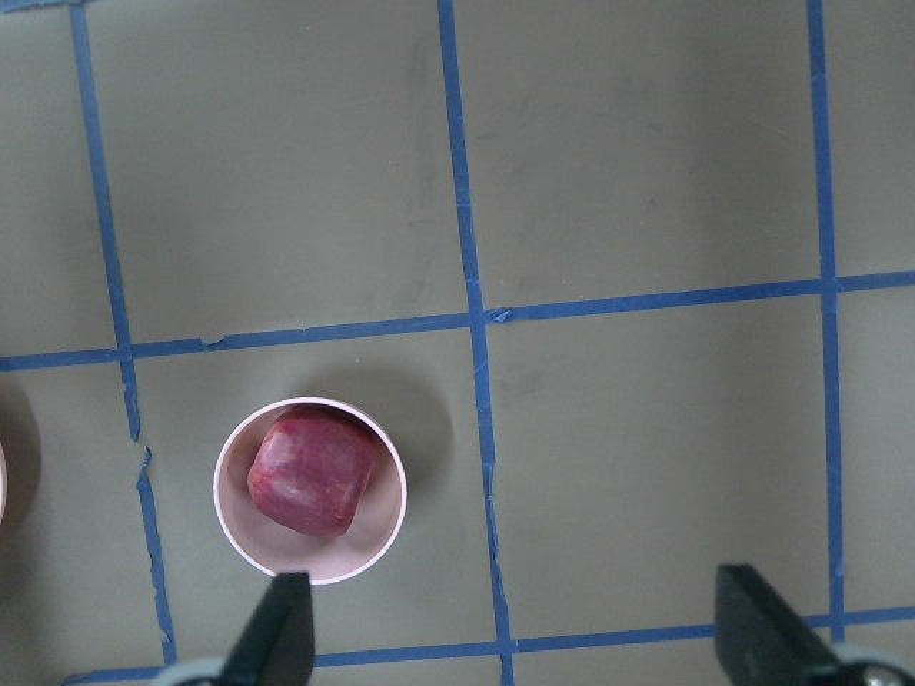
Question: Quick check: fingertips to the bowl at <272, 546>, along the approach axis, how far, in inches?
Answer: 10.4 inches

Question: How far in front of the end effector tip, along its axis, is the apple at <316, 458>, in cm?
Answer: 24.8 centimeters

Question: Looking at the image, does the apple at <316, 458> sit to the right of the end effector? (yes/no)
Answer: No

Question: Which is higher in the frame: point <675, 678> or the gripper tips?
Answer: The gripper tips

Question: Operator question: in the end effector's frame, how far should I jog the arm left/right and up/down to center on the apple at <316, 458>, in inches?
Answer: Left: 4.1 inches; down: 1.5 inches

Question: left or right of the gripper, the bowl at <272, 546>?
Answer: Left

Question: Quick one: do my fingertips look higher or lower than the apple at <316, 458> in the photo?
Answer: Lower

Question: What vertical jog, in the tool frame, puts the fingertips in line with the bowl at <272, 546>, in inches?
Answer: Down: 4.0 inches

